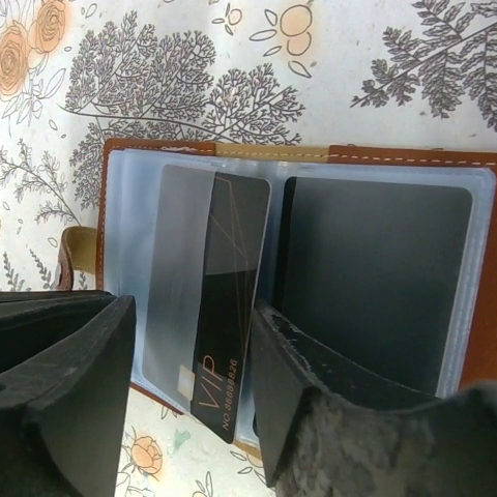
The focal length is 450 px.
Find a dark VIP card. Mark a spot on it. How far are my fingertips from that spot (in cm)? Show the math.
Where the fingertips would meet: pixel (191, 308), depth: about 14.9 cm
Dark VIP card: pixel (239, 194), depth: about 14.0 cm
Forward = object depth - fingertip depth = 14.0 - 14.9 = -0.9 cm
Right of the fingertips: about 1.5 cm
Down from the fingertips: about -3.7 cm
Straight-line distance = sqrt(forward^2 + right^2 + down^2) = sqrt((-0.9)^2 + 1.5^2 + (-3.7)^2) = 4.1 cm
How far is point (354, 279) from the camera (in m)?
0.125
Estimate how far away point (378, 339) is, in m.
0.121
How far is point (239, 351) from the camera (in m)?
0.144
